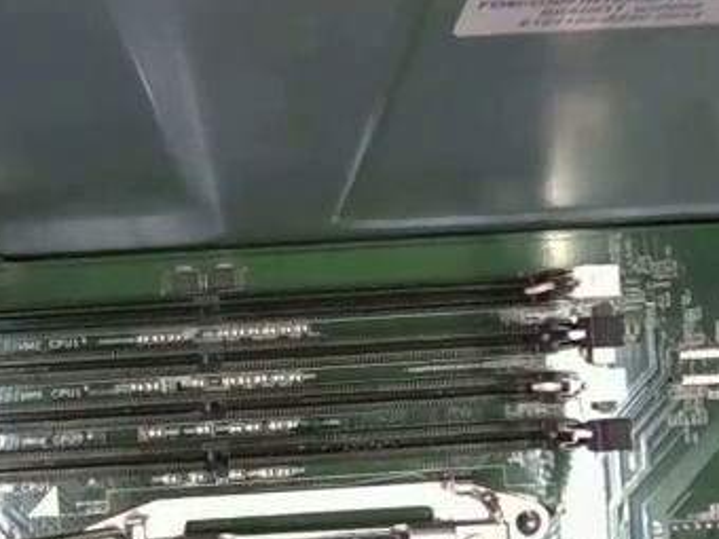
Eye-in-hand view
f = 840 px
[request] Depth reading at point <314, 351>?
[reply] The camera is 179mm from point <314, 351>.
[request] How far away from the viewer does point <62, 440> sit?
[reply] The camera is 171mm from point <62, 440>.
[request] If I drew a straight line from point <449, 292> to point <508, 191>, how long would it be?
[reply] About 32mm.
[request] At what distance from the camera does point <449, 292> appear?
[reply] The depth is 183mm.
